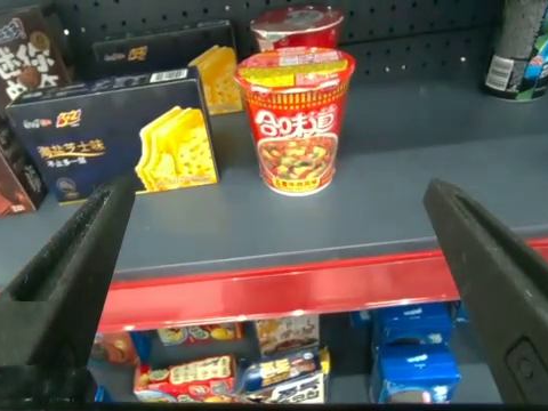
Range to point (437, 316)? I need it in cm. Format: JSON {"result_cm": 52.6}
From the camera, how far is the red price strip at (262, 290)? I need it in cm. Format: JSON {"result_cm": 26.7}
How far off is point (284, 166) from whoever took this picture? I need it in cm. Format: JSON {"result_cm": 30.9}
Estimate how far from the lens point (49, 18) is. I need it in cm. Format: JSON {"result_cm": 38.0}
